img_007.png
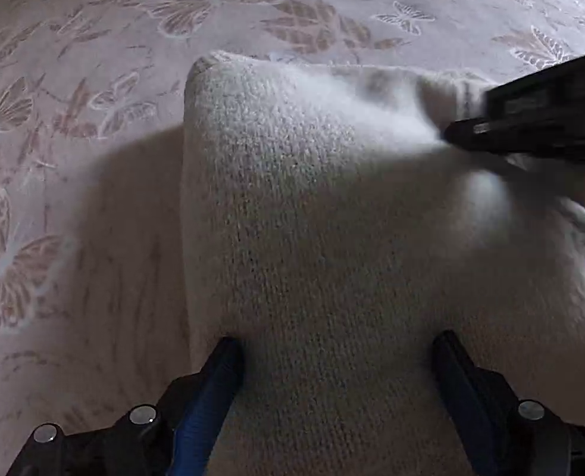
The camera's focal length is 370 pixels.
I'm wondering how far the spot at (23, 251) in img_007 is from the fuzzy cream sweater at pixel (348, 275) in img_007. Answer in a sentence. The Euclidean distance from the fuzzy cream sweater at pixel (348, 275) in img_007 to the spot at (23, 251) in img_007 measures 8.2 inches.
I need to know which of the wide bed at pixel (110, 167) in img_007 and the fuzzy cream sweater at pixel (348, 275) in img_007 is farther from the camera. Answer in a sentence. As for the wide bed at pixel (110, 167) in img_007 and the fuzzy cream sweater at pixel (348, 275) in img_007, the farther away is the wide bed.
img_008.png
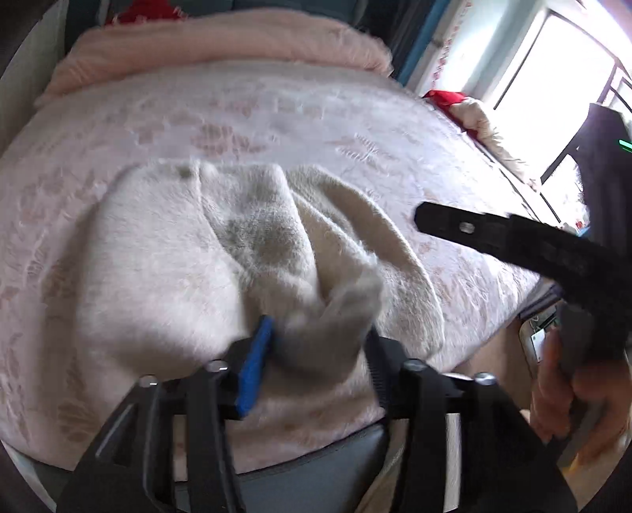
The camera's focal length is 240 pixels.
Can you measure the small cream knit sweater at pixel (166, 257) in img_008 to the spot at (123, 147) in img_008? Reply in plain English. Straight-line distance, the small cream knit sweater at pixel (166, 257) in img_008 to the spot at (123, 147) in img_008: 12.6 inches.
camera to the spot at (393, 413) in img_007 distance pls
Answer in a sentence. The depth of the spot at (393, 413) in img_007 is 4.2 inches.
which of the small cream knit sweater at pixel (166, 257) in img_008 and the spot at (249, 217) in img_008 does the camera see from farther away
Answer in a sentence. Between the spot at (249, 217) in img_008 and the small cream knit sweater at pixel (166, 257) in img_008, the one that lies farther from the camera is the spot at (249, 217) in img_008.
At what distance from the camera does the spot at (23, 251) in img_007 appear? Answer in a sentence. The distance between the lens and the spot at (23, 251) in img_007 is 7.6 inches.
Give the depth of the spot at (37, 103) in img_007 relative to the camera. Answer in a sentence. The range from the camera to the spot at (37, 103) in img_007 is 10.4 inches.
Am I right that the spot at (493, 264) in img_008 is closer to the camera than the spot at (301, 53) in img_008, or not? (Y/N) Y
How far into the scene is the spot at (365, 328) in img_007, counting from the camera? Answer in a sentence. From where the picture was taken, the spot at (365, 328) in img_007 is about 4.7 inches away.
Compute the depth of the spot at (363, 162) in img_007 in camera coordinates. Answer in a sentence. The z-distance from the camera to the spot at (363, 162) in img_007 is 5.9 inches.
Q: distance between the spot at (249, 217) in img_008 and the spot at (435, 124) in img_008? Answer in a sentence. distance from the spot at (249, 217) in img_008 to the spot at (435, 124) in img_008 is roughly 37.1 inches
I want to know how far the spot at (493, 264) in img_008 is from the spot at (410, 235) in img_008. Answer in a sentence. The real-world distance between the spot at (493, 264) in img_008 and the spot at (410, 235) in img_008 is approximately 7.9 inches.
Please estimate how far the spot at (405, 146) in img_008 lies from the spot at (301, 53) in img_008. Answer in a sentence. The real-world distance between the spot at (405, 146) in img_008 and the spot at (301, 53) in img_008 is approximately 31.1 inches.
